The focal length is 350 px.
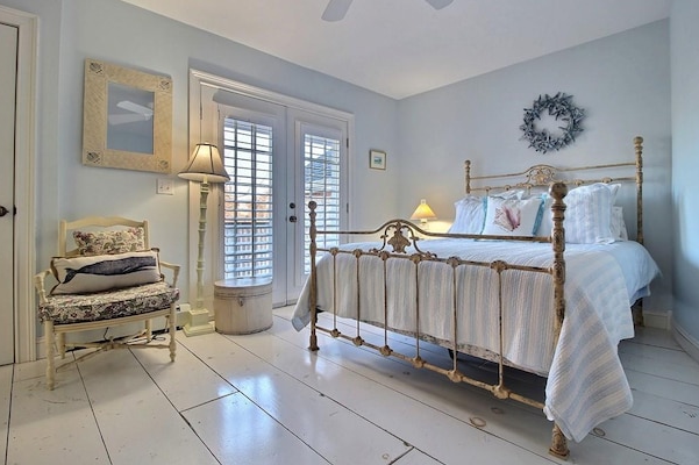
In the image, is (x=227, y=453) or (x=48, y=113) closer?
(x=227, y=453)

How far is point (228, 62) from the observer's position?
10.2ft

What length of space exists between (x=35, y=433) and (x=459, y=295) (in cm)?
187

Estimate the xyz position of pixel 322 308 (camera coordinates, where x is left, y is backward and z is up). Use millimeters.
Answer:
(177, -2324, -507)

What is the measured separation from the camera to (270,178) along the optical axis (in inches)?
131

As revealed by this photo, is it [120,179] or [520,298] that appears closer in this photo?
[520,298]

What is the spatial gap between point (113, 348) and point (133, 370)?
20 cm

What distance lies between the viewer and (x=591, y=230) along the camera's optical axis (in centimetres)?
248

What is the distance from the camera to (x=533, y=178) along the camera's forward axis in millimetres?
3373

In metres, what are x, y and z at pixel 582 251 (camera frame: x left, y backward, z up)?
(-1.22, -1.81, -0.10)

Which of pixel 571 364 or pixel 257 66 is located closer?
pixel 571 364

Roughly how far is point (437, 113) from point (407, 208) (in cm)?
124

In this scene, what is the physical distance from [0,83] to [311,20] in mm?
2041

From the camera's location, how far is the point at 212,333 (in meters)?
2.72

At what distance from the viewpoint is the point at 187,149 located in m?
2.87

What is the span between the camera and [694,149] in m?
2.13

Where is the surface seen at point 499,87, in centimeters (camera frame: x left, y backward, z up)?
(-160, -365, 154)

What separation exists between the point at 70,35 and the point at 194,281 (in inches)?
75.3

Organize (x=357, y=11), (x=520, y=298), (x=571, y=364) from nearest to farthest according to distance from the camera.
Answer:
(x=571, y=364)
(x=520, y=298)
(x=357, y=11)

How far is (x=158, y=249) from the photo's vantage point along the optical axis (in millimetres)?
2549

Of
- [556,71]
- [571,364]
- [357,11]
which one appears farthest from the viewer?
[556,71]

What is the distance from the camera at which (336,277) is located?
2.22 meters

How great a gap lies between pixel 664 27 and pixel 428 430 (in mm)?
3494
